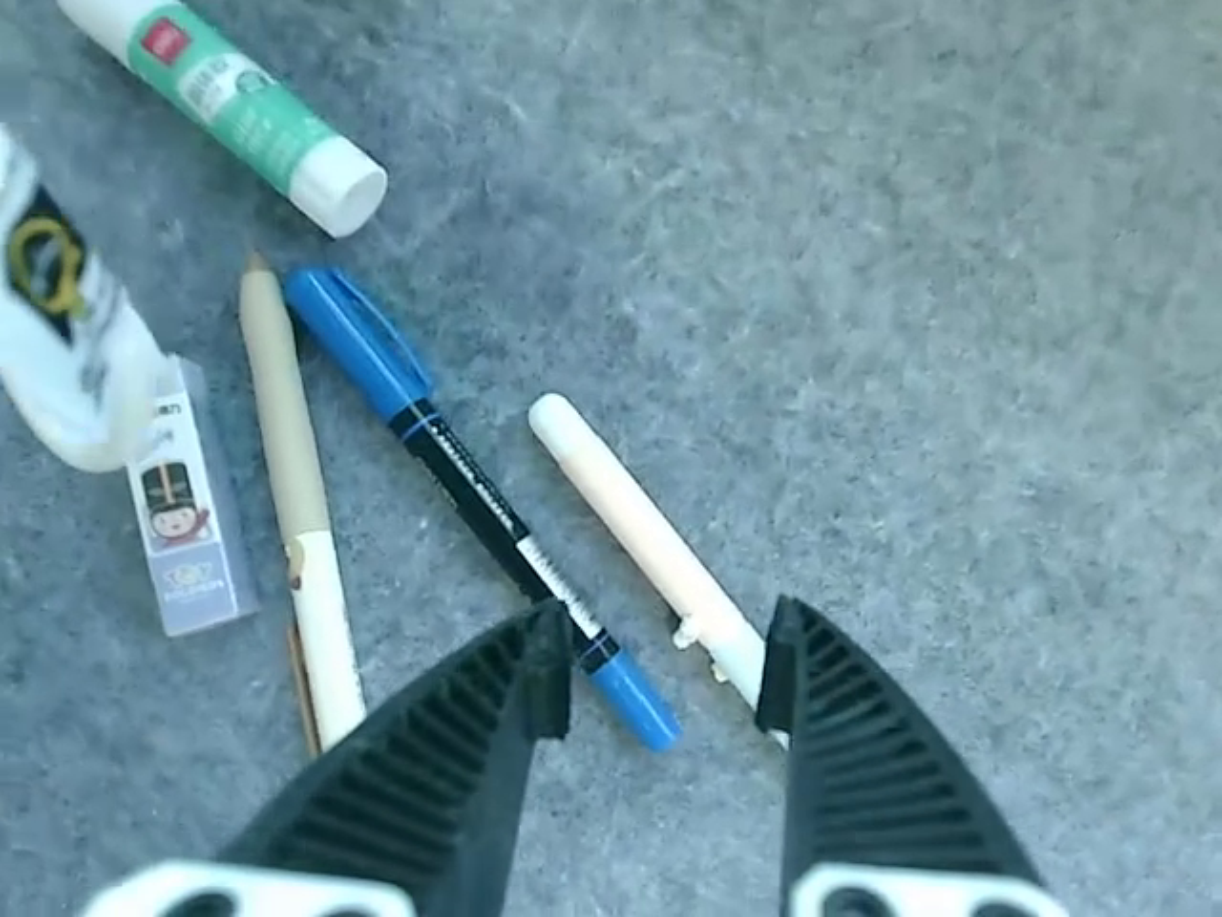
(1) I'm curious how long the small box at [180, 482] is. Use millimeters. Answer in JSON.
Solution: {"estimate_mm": 53}
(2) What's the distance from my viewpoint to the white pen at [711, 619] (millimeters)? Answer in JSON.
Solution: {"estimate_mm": 201}
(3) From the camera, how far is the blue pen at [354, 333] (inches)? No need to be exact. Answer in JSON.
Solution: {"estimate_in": 8}
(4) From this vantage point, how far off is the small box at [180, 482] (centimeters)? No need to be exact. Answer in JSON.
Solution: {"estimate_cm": 19}
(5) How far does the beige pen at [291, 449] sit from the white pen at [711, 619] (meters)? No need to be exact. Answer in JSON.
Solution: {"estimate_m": 0.10}
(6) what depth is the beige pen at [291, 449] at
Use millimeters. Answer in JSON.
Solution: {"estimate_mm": 198}
